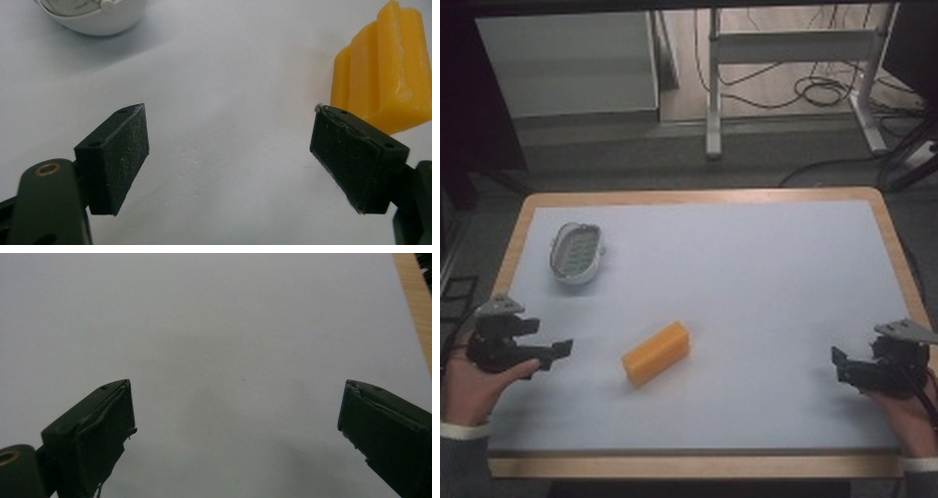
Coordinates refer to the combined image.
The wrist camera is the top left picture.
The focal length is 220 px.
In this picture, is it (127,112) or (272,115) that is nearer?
(127,112)

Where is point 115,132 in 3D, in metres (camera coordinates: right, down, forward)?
(-0.036, 0.004, 0.078)

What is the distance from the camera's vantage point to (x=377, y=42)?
0.177 m

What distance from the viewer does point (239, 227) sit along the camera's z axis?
15.1 centimetres

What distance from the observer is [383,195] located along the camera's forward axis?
73mm

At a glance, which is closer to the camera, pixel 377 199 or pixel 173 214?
pixel 377 199

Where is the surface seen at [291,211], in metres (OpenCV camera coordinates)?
(0.056, 0.066, 0.162)

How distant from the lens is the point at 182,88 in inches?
7.58

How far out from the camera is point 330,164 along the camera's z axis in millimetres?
92

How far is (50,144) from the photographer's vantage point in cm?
15.5

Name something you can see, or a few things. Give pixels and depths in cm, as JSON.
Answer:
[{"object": "block", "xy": [384, 87], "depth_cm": 15.1}]

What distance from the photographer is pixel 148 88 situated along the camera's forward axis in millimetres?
188

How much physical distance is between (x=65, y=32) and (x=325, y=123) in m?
0.227

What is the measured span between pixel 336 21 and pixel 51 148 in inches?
12.54

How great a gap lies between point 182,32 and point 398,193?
0.210 metres

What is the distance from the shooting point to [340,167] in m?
0.086

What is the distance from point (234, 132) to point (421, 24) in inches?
6.65

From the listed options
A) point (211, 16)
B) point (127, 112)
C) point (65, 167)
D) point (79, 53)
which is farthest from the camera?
point (211, 16)
